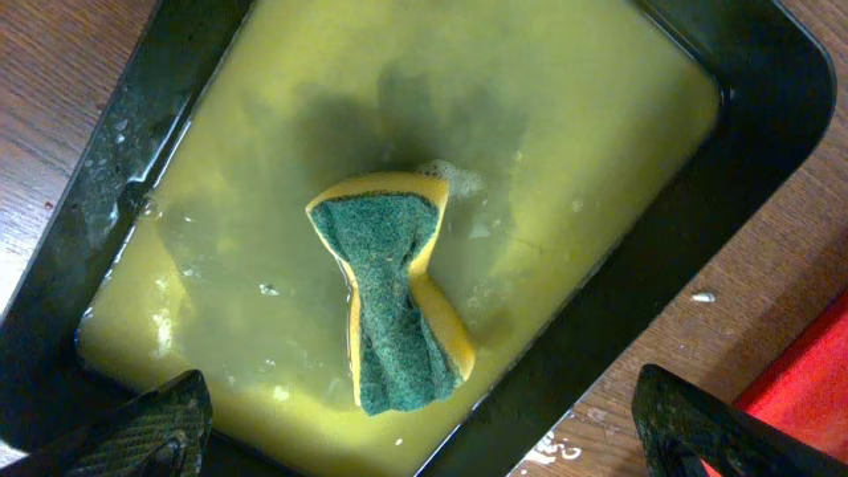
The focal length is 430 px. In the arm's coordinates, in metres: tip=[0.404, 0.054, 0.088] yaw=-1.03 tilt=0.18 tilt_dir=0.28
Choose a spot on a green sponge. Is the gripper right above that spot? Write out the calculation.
Green sponge: pixel (375, 216)
Where the gripper would land: (413, 282)
Offset right in the image ≈ -0.013 m
Offset up in the image ≈ 0.025 m
Image right, in the arm's axes = (cos(yaw), sin(yaw)) = (cos(-1.03), sin(-1.03)) = (0.515, -0.857)
Image up, in the arm's axes = (-sin(yaw), cos(yaw)) = (0.857, 0.515)
Move = offset right × image right + offset up × image up = -0.013 × (0.515, -0.857) + 0.025 × (0.857, 0.515) = (0.015, 0.024) m
Target = tip + move = (0.404, 0.054) + (0.015, 0.024) = (0.419, 0.078) m
Distance to move = √(0.015² + 0.024²) = 0.028 m
Lined up (within 0.02 m)? 0.028 ≥ 0.02, so no
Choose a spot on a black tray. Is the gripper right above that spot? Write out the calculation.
Black tray: pixel (763, 58)
Where the gripper would land: (413, 282)
Offset right in the image ≈ 0.117 m
Offset up in the image ≈ 0.079 m
Image right, in the arm's axes = (cos(yaw), sin(yaw)) = (cos(-1.03), sin(-1.03)) = (0.515, -0.857)
Image up, in the arm's axes = (-sin(yaw), cos(yaw)) = (0.857, 0.515)
Move = offset right × image right + offset up × image up = 0.117 × (0.515, -0.857) + 0.079 × (0.857, 0.515) = (0.128, -0.060) m
Target = tip + move = (0.404, 0.054) + (0.128, -0.060) = (0.532, -0.006) m
Distance to move = √(0.128² + (-0.060)²) = 0.141 m
Lined up (within 0.02 m)? 0.141 ≥ 0.02, so no
